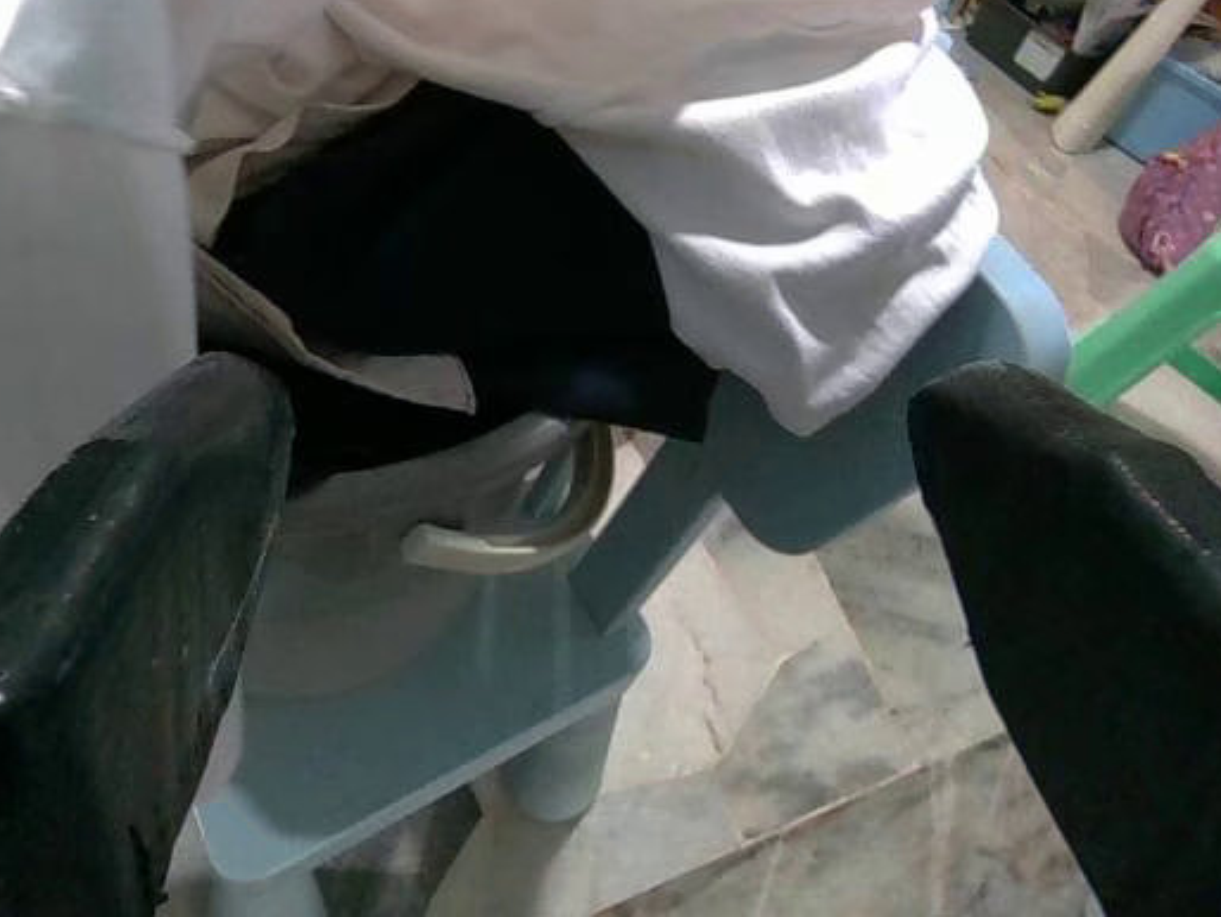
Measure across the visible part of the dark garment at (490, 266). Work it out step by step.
Physical size ≈ 14.9 cm
Edge pixels: (308, 163), (708, 391)
Apparent size = √((708 - 308)² + (391 - 163)²) = 460 px
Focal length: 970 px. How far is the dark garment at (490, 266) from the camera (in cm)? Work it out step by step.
Distance from the camera = focal length × physical size / apparent size = 970 × 14.9 / 460 = 31.4 cm
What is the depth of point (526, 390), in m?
0.314
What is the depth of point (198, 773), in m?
0.080
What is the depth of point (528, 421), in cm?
32.1
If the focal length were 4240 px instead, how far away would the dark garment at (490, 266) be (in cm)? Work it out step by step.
Distance from the camera = focal length × physical size / apparent size = 4240 × 14.9 / 460 = 137.3 cm
